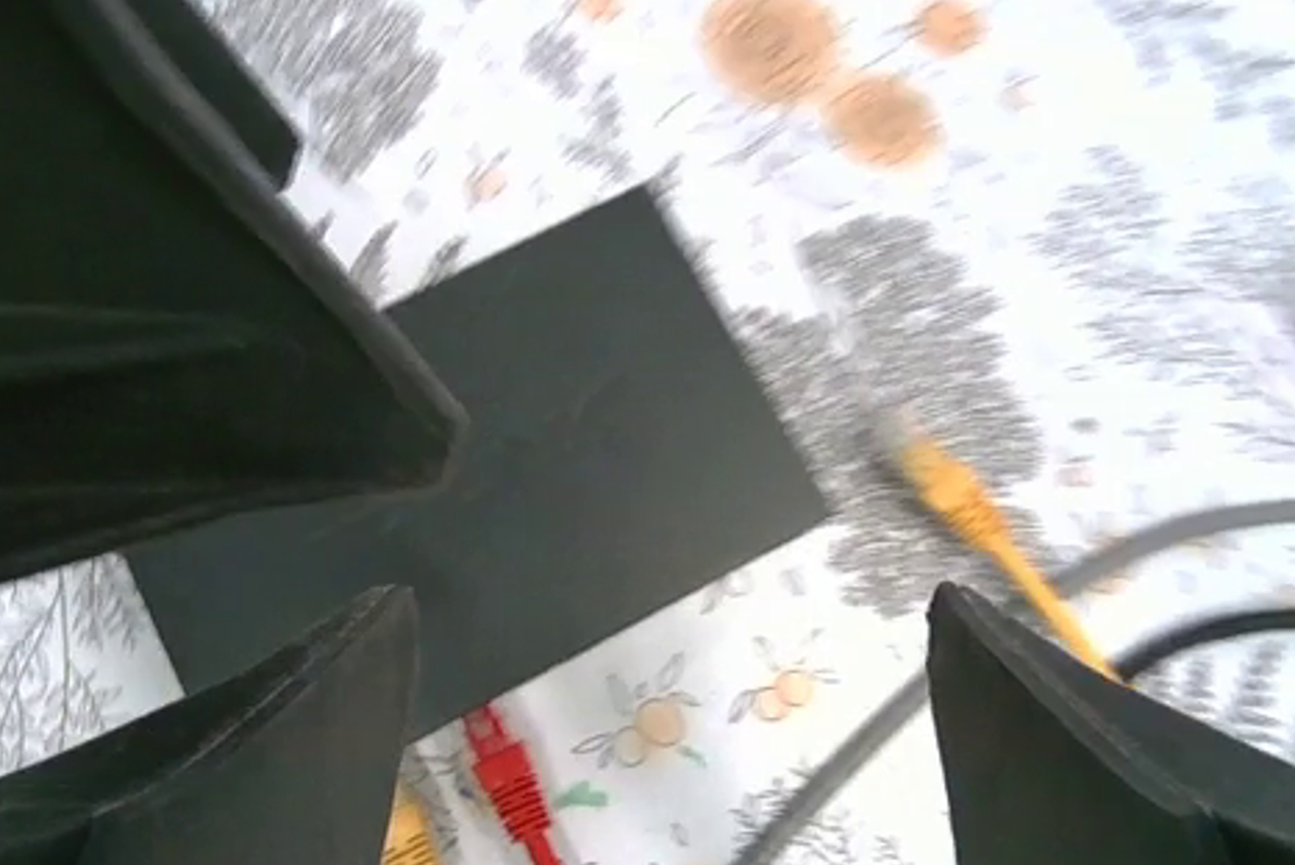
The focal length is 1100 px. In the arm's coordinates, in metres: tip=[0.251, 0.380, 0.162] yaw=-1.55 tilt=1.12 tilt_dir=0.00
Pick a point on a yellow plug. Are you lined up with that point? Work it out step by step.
Yellow plug: pixel (412, 858)
Where the gripper would land if lowered straight down: (648, 677)
Offset right in the image ≈ -0.056 m
Offset up in the image ≈ -0.044 m
Image right, in the arm's axes = (cos(yaw), sin(yaw)) = (cos(-1.55), sin(-1.55)) = (0.021, -1.000)
Image up, in the arm's axes = (-sin(yaw), cos(yaw)) = (1.000, 0.021)
Move = offset right × image right + offset up × image up = -0.056 × (0.021, -1.000) + (-0.044) × (1.000, 0.021) = (-0.045, 0.055) m
Goal = tip + move = (0.251, 0.380) + (-0.045, 0.055) = (0.206, 0.435) m
Length of the move = √((-0.045)² + 0.055²) = 0.071 m
Lined up (within 0.02 m)? 0.071 ≥ 0.02, so no
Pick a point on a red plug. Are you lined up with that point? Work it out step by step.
Red plug: pixel (504, 774)
Where the gripper would land if lowered straight down: (648, 677)
Offset right in the image ≈ -0.036 m
Offset up in the image ≈ -0.024 m
Image right, in the arm's axes = (cos(yaw), sin(yaw)) = (cos(-1.55), sin(-1.55)) = (0.021, -1.000)
Image up, in the arm's axes = (-sin(yaw), cos(yaw)) = (1.000, 0.021)
Move = offset right × image right + offset up × image up = -0.036 × (0.021, -1.000) + (-0.024) × (1.000, 0.021) = (-0.025, 0.035) m
Goal = tip + move = (0.251, 0.380) + (-0.025, 0.035) = (0.226, 0.415) m
Length of the move = √((-0.025)² + 0.035²) = 0.043 m
Lined up (within 0.02 m)? 0.043 ≥ 0.02, so no
